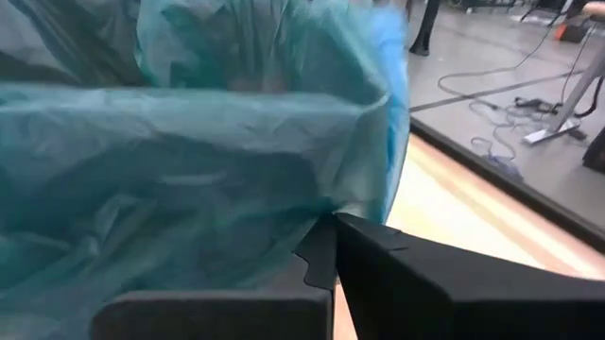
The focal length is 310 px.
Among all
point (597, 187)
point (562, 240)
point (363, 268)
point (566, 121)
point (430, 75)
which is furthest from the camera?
point (430, 75)

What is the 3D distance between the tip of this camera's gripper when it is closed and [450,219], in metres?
0.34

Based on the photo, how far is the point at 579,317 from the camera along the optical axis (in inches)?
1.33

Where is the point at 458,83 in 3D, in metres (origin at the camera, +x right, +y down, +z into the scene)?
(1.602, -0.909, 3.121)

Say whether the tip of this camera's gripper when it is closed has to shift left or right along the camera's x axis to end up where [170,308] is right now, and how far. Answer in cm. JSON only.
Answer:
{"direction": "left", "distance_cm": 2.6}

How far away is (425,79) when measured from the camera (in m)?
3.15

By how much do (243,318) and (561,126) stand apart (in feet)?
10.47

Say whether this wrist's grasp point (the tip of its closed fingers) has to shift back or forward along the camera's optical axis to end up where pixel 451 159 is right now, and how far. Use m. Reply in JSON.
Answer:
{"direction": "forward", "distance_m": 0.393}

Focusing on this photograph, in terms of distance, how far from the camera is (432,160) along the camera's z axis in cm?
49.8

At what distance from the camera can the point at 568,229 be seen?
38.9 centimetres

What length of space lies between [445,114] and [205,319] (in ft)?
9.27

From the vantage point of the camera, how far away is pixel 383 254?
6.4 centimetres

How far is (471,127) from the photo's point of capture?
241.3 centimetres

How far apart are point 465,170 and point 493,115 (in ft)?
8.50

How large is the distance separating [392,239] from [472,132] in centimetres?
263.0

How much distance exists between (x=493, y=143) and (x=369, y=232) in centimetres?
258.4

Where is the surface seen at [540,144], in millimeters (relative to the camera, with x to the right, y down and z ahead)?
(1798, -206, 2295)

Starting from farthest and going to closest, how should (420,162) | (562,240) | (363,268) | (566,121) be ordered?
(566,121) → (420,162) → (562,240) → (363,268)

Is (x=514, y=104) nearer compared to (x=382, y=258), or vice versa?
(x=382, y=258)

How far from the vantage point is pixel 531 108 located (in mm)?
2791

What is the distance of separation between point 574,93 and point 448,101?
0.88 metres

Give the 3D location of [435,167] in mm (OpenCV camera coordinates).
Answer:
(209, -7, 482)

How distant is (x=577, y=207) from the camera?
1759 mm

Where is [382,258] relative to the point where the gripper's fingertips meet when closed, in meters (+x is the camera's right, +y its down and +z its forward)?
(0.007, 0.000, -0.042)

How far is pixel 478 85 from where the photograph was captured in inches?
123.66

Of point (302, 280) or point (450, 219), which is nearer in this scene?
point (302, 280)

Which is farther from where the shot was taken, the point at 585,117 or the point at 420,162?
the point at 585,117
